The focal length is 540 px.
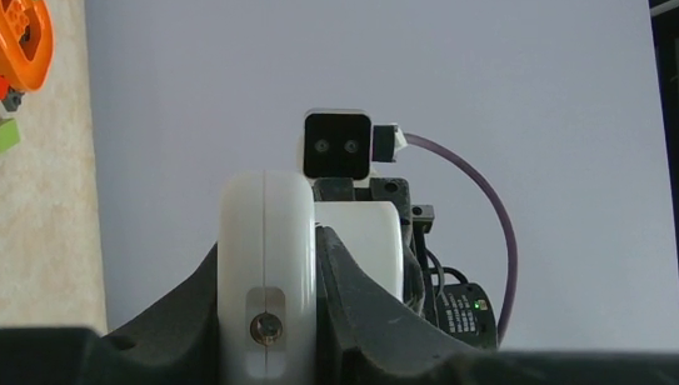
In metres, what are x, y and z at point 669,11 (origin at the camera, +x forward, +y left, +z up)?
(2.367, -1.368, 0.757)

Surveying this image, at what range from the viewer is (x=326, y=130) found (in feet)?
1.083

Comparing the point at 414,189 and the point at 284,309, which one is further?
the point at 414,189

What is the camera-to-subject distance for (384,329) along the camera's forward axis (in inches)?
3.45

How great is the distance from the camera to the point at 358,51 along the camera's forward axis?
2.931 ft

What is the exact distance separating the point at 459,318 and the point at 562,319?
671 mm

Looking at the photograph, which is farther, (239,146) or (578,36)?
(578,36)

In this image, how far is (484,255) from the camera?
927 mm

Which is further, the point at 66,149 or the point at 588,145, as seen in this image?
the point at 588,145

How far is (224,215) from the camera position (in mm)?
91

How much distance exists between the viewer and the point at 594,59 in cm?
93.8

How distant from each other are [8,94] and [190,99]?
36.9cm

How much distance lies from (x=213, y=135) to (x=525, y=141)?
1.697 feet

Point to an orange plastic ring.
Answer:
(10, 13)

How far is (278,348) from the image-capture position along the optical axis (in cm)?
8.6

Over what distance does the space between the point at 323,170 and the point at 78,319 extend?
1.714 feet

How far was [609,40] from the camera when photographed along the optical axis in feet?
3.084

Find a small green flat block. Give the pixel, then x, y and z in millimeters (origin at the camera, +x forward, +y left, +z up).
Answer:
[1,135], at (490, 329, 55)

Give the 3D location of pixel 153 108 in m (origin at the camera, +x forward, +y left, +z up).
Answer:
(0.856, 0.307, 0.139)
